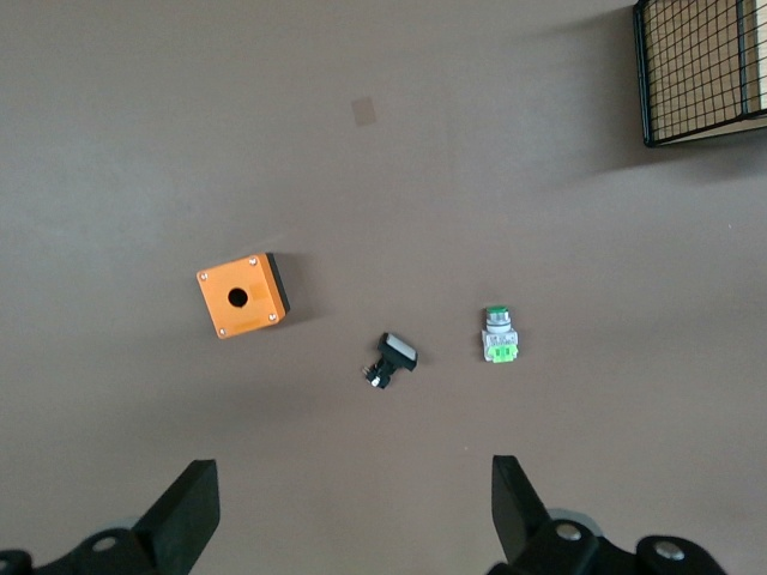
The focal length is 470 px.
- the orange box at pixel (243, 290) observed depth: 50.1 centimetres
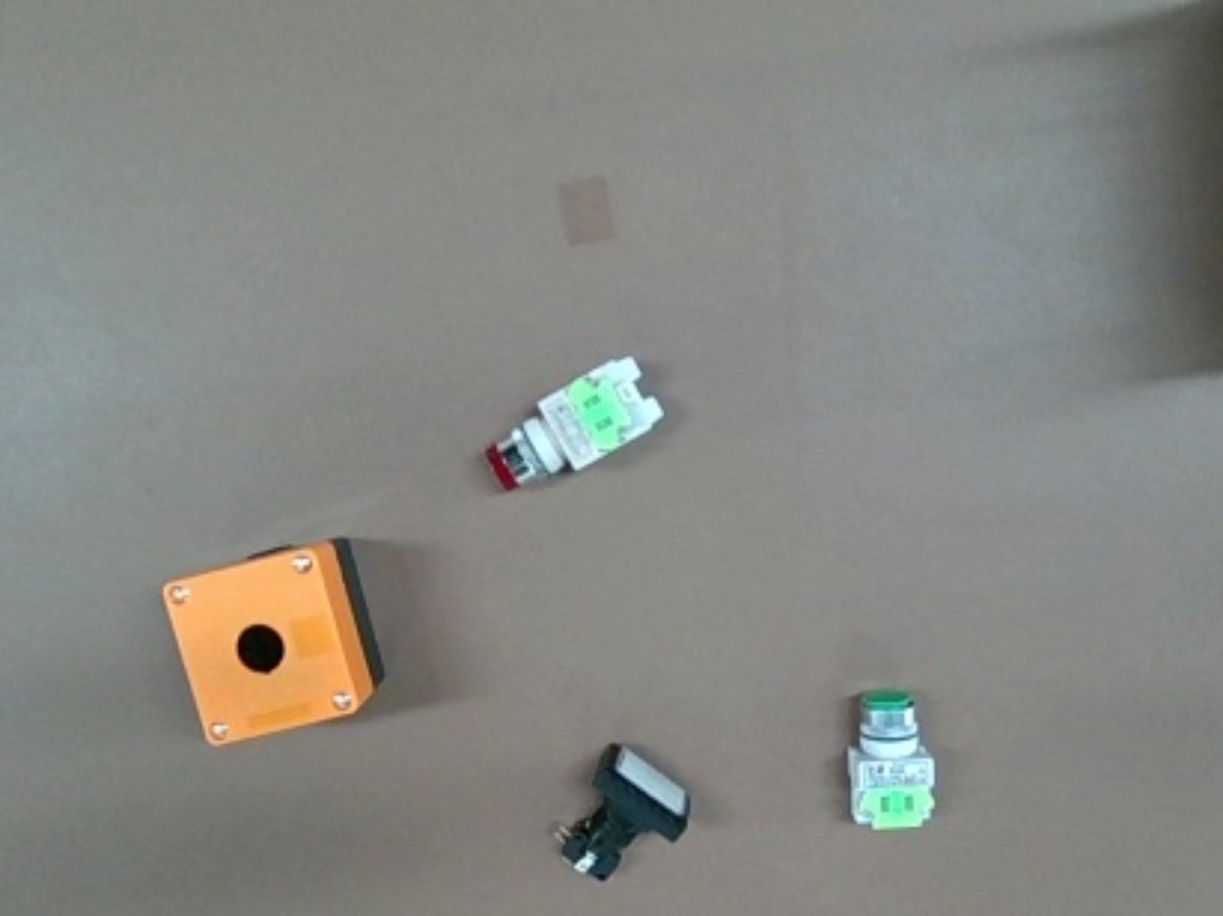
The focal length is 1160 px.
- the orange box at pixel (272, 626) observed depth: 51.2 centimetres
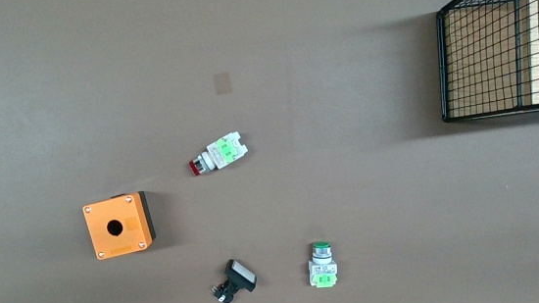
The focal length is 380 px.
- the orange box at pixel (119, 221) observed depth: 51.1 centimetres
